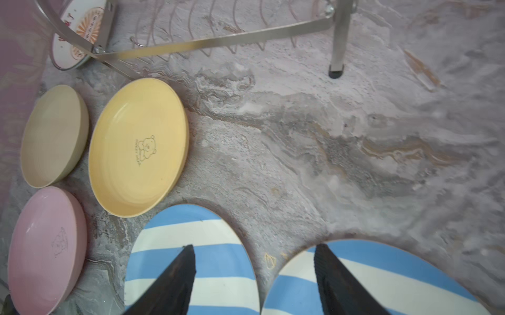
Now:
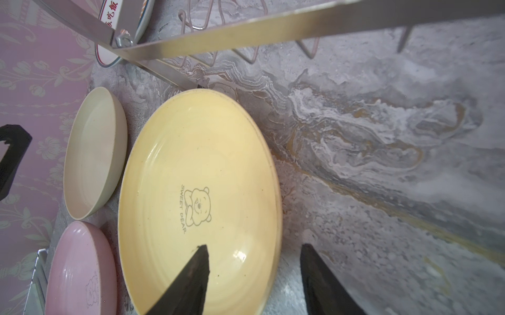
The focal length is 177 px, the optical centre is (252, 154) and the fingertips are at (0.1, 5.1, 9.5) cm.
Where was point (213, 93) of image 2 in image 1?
[155, 79]
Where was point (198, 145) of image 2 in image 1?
[146, 112]
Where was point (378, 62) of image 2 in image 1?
[227, 64]
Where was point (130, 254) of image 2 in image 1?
[100, 187]
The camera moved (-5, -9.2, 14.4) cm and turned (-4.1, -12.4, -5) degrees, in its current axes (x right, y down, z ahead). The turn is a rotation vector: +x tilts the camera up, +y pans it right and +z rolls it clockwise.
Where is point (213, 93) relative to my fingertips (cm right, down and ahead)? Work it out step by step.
Same point in image 1: (155, 79)
Lens distortion: small, but non-square pixels can throw off triangulation
Estimated depth ≈ 14.8 cm
Right of the camera ≈ -3.2 cm
Down from the camera ≈ -4.8 cm
From the fingertips = (right, down, depth) - fingertips = (-3.2, -4.8, 14.8) - (0.1, 5.1, 9.5) = (-3.3, -9.9, 5.3) cm
Between the fingers? no
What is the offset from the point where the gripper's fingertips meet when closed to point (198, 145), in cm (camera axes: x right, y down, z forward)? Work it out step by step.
Same point in image 1: (146, 112)
Lens distortion: small, but non-square pixels can throw off triangulation
Estimated depth ≈ 17.9 cm
Right of the camera = (x - centre x) * depth / focal length = (198 - 252) * 17.9 / 177 = -5.5 cm
Down from the camera = (y - centre y) * depth / focal length = (145 - 154) * 17.9 / 177 = -0.9 cm
From the fingertips = (right, down, depth) - fingertips = (-5.5, -0.9, 17.9) - (0.1, 5.1, 9.5) = (-5.6, -6.0, 8.4) cm
Between the fingers? no
